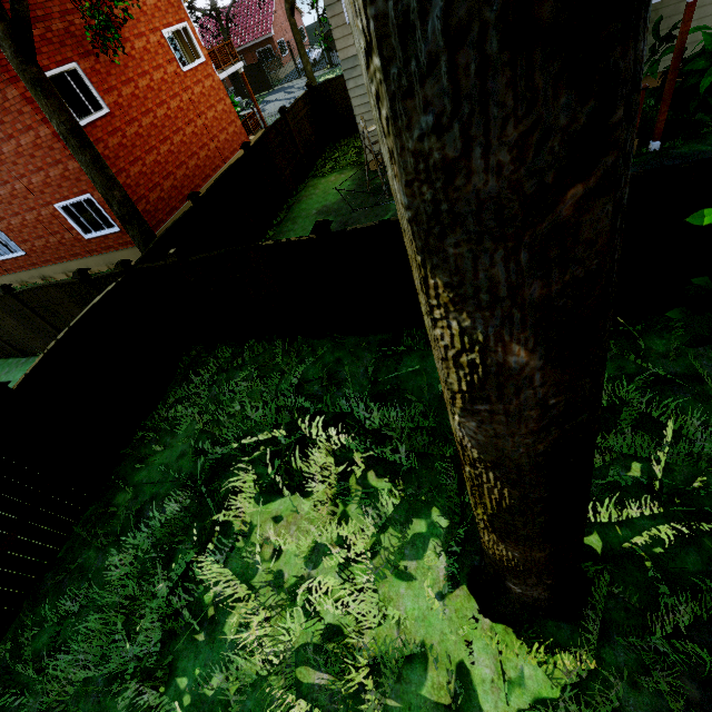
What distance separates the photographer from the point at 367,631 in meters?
4.12

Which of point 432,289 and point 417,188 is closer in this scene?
point 417,188

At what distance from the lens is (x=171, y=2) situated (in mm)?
15055

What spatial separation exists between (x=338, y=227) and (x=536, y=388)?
10.5 meters

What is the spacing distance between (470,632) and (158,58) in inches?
806

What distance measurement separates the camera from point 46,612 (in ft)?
18.2

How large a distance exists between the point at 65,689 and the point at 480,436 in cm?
643

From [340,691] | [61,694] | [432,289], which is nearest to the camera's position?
[432,289]

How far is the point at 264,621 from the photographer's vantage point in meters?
4.44

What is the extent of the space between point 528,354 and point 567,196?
59cm

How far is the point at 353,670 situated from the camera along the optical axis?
3.79 meters

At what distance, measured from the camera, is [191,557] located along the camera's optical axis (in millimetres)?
5387

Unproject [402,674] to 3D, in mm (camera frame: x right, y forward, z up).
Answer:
(490, 3779, -3384)

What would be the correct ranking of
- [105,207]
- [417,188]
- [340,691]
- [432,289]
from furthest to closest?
[105,207] > [340,691] > [432,289] > [417,188]

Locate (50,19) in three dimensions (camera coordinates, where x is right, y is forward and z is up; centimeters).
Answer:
(-930, 1084, 1024)

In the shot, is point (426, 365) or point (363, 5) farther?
point (426, 365)

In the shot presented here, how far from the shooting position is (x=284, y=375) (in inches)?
292

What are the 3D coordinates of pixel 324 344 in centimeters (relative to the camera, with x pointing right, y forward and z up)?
(-68, 766, 25)

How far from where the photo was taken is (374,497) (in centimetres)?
516

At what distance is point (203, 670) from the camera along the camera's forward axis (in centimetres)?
438

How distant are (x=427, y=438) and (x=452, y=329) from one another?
4.24 metres

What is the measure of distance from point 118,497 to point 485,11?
8234 mm

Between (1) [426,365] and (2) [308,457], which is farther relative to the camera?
(1) [426,365]
